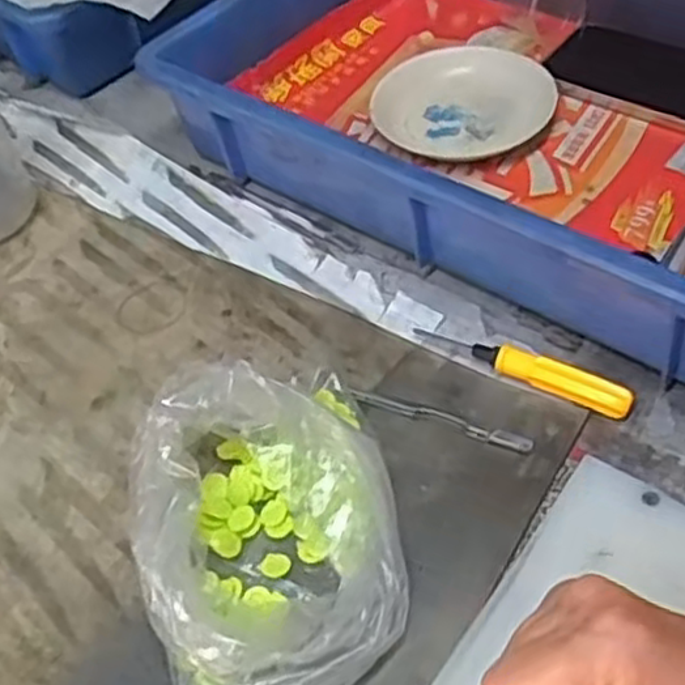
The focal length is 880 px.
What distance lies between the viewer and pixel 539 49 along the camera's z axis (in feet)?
1.97

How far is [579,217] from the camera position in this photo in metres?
0.51

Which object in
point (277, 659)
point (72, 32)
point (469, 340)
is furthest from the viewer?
point (72, 32)

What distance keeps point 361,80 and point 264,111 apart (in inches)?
6.78

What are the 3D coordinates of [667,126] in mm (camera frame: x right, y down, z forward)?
(203, -135, 535)

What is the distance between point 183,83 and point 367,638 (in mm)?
329

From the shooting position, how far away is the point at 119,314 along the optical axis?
50.8 centimetres

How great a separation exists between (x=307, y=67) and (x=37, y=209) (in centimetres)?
21.1

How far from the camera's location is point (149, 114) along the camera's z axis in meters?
0.64

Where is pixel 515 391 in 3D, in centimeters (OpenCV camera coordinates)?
(8.7, 2.4, 43.5)

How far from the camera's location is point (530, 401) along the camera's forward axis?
43.0 cm

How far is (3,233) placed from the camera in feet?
1.85

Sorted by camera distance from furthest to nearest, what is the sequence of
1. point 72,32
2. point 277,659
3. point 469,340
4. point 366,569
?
point 72,32 → point 469,340 → point 366,569 → point 277,659

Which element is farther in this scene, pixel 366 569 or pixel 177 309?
pixel 177 309

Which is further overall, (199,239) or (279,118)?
(199,239)

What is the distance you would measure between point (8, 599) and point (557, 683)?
0.862 feet

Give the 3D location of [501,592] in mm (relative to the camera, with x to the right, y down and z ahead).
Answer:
(66, 103, 364)

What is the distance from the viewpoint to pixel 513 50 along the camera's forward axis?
0.60 metres

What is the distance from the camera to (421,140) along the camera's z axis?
1.858 feet

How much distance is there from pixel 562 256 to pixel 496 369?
73 millimetres

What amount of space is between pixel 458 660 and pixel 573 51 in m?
0.45

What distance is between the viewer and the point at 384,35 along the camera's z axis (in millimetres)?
657
